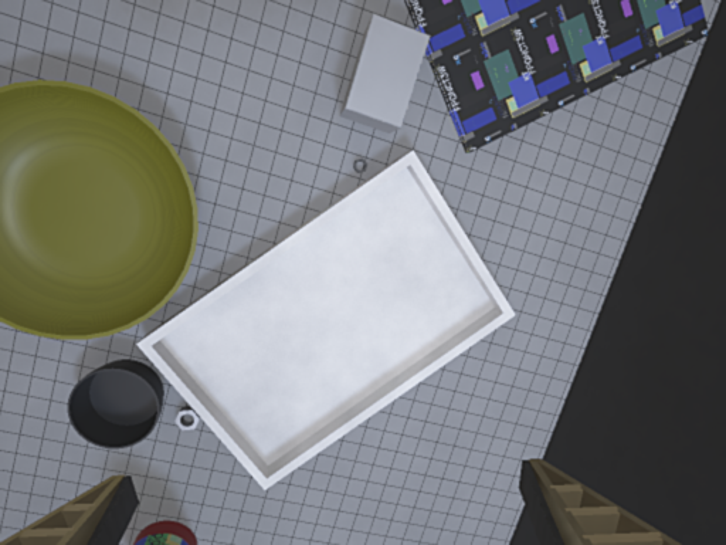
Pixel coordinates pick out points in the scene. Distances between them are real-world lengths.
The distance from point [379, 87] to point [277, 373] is 23 centimeters.
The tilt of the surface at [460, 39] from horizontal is 0°.
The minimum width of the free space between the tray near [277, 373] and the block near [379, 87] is 2 centimeters.
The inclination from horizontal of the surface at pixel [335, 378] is 0°.
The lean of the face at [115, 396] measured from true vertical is 90°.
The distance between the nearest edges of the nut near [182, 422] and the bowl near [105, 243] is 8 centimeters.
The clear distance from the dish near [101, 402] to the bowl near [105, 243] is 3 centimeters.
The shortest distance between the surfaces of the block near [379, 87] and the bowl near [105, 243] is 11 centimeters.
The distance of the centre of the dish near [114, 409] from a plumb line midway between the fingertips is 17 centimeters.
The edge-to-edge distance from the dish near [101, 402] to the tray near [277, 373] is 1 centimeter.
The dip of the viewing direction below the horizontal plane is 76°.
